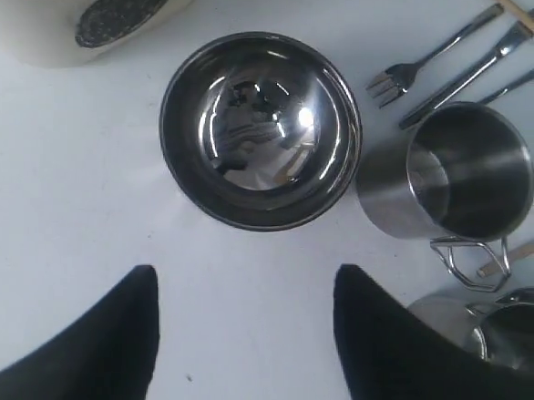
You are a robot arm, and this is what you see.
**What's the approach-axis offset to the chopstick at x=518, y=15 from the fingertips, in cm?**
30.0 cm along the approach axis.

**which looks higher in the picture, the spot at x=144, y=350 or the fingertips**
The fingertips are higher in the picture.

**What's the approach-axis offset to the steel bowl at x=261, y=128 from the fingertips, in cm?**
16.9 cm along the approach axis.

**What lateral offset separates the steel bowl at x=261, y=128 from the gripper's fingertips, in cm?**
Probably 1.1 cm right.

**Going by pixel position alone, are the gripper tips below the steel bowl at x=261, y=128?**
Yes.

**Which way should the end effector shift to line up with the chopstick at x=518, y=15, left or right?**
Pretty sure it's right.

